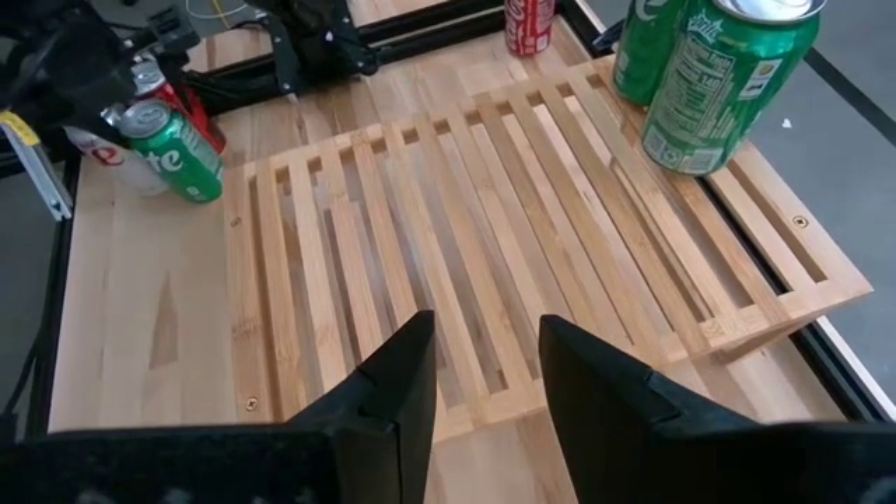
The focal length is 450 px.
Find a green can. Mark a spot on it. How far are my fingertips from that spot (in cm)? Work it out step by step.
Where the fingertips would meet: at (501, 328), depth ≈ 10.9 cm
Green can: at (170, 142), depth ≈ 48.8 cm
Forward = object depth − fingertip depth = 48.8 − 10.9 = 37.9 cm
Right of the fingertips ≈ -32.4 cm
Down from the fingertips ≈ -13.8 cm
Straight-line distance = √(forward² + right² + down²) = √(37.9² + (-32.4)² + (-13.8)²) = 51.7 cm
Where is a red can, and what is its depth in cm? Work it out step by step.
Pixel: (527, 23)
Opposite edges: (506, 28), (550, 28)
Size in pixels = 550 − 506 = 44 px
True size ≈ 6.0 cm
Distance = focal length × true size ÷ size in pixels = 450 × 6.0 ÷ 44 = 61.4 cm
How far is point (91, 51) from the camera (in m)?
0.38
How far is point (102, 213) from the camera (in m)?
0.58
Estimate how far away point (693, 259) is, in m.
0.30
